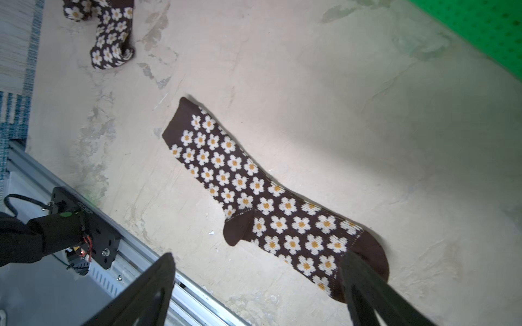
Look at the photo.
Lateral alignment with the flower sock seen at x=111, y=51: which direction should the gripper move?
left

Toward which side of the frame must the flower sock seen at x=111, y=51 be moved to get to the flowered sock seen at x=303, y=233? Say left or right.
right

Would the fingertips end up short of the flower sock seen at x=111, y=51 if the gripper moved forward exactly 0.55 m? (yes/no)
no

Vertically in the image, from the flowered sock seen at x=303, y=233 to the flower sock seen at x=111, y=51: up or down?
up

